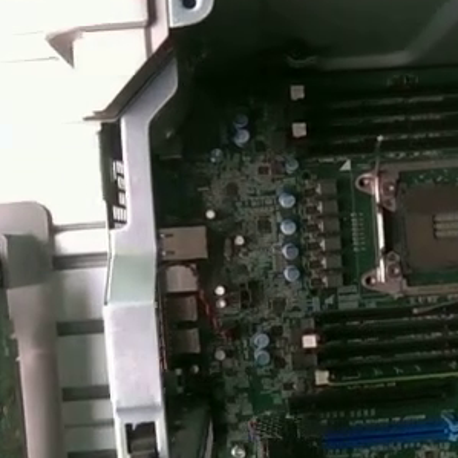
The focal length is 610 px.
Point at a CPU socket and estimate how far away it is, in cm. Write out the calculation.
Position in the image: (446, 215)
Edge pixels: (437, 161), (445, 289)
Span in the image = √((445 - 437)² + (289 - 161)²) = 128 px
Actual span ≈ 7.4 cm
Depth = focal length × actual span / span in the image = 610 × 7.4 / 128 = 35.3 cm
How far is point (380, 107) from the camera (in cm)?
34.2
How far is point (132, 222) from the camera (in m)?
0.209
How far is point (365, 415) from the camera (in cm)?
34.6
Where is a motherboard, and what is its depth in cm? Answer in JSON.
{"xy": [426, 270], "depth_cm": 34.3}
